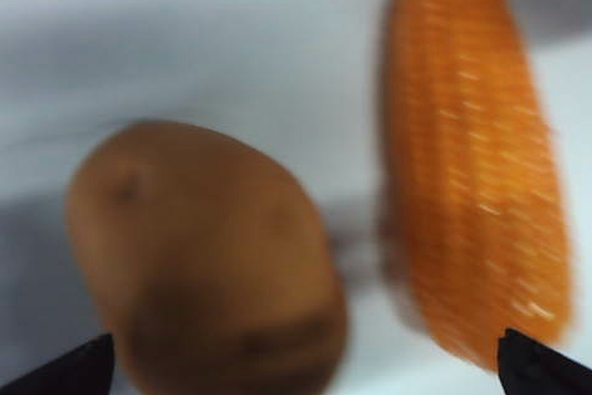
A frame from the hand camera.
the corn @ (x=476, y=185) left-right relation to gripper: right
the potato @ (x=213, y=279) separation from fingertips (centimetres): 3.3
the corn @ (x=476, y=185) forward distance from tips along the gripper's axis (centimetres): 5.8
Up or down in image to aim the fingers at the corn @ (x=476, y=185): up
